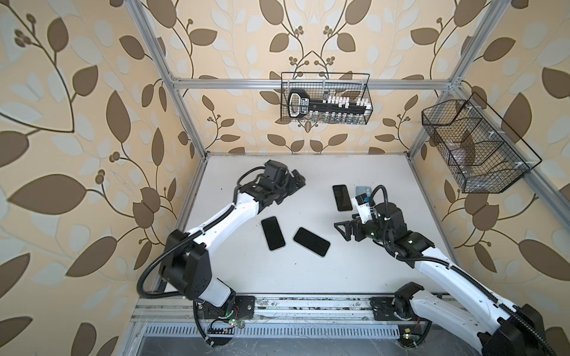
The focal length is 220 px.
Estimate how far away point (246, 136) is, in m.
1.176
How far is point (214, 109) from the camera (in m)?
1.054
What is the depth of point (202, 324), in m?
0.730
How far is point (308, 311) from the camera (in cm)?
75.7
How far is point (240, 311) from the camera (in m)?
0.741
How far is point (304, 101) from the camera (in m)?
0.833
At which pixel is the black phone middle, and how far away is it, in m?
(305, 237), 0.923 m
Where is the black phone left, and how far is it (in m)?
(275, 236), 0.917 m
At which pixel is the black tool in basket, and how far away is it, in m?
(300, 105), 0.853 m
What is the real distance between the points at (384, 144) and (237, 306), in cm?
104.1
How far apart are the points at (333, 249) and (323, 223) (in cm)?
11.1
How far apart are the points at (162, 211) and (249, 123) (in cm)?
56.0
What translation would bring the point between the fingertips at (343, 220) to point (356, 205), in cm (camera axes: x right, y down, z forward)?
2.2, -6.6, -8.5
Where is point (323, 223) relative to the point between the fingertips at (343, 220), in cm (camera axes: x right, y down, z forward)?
-5.8, 3.8, 12.7
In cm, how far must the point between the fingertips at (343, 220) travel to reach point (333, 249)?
16.4
